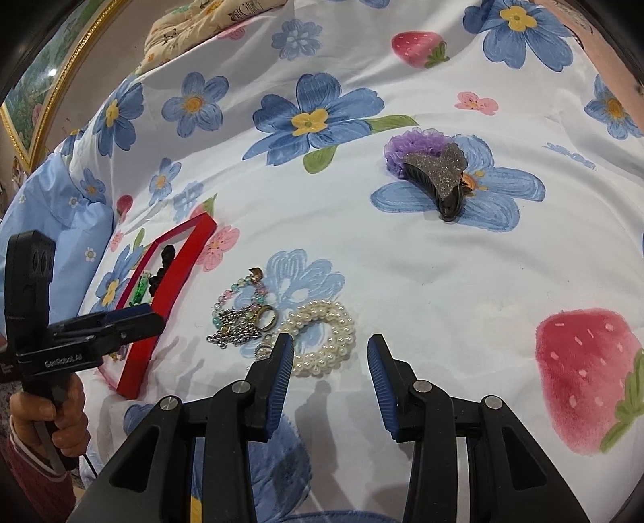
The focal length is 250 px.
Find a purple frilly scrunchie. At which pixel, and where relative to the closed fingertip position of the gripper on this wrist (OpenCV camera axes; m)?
(407, 147), offset (0.086, -0.178, 0.106)

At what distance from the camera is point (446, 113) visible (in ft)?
0.972

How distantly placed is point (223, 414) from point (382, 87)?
52.8cm

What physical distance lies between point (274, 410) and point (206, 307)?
20.5cm

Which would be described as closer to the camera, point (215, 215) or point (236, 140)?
point (215, 215)

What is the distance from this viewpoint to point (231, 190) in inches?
15.00

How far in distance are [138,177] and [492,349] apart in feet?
2.778

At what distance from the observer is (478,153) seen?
22.2 centimetres

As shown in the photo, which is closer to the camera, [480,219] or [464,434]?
[464,434]

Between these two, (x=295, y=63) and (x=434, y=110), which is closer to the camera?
(x=434, y=110)

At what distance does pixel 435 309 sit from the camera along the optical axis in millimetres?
151

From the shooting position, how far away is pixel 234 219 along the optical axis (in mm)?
330

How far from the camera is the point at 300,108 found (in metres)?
0.429

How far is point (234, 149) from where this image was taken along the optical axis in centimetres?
46.6

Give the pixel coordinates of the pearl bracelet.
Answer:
(322,336)

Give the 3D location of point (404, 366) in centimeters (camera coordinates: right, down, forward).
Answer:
(3.1, 3.7, 9.3)

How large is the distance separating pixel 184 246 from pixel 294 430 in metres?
0.284

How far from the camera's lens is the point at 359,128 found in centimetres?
34.3

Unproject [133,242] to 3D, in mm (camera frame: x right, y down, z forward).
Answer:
(-514, -89, 507)
